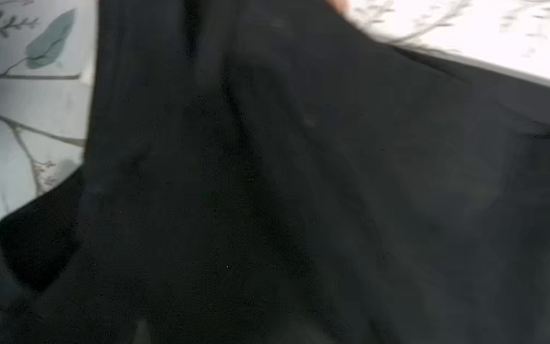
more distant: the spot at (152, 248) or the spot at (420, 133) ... spot at (420, 133)
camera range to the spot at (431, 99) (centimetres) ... 15.2
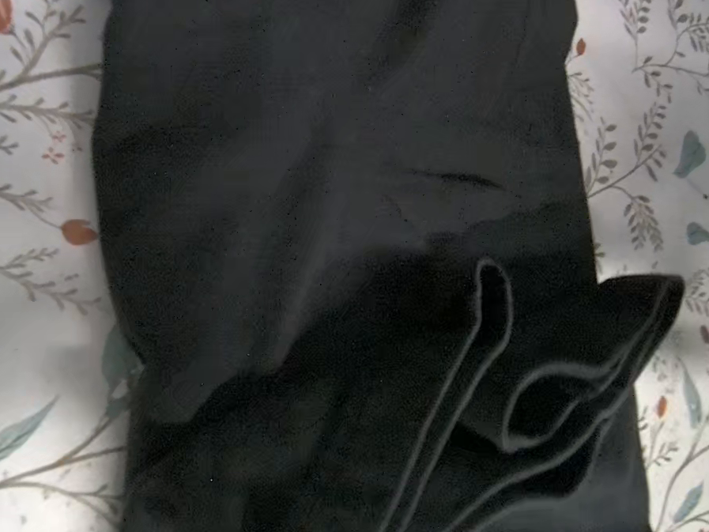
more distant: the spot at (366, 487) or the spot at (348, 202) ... spot at (348, 202)
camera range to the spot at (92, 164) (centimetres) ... 14.5
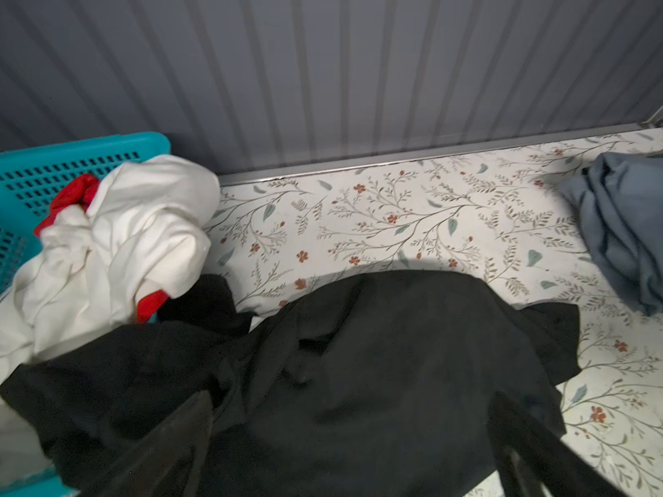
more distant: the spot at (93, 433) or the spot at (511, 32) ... spot at (511, 32)
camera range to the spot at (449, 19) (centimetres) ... 35.1
